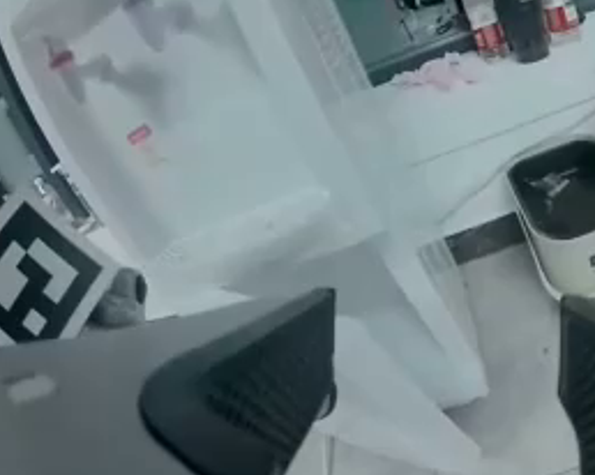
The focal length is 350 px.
how far away is the surface at (245, 132) from the camera in this shot
(in meters)
Answer: 0.339
Is there a small white bin in this image? Reply YES or NO.
Answer: YES
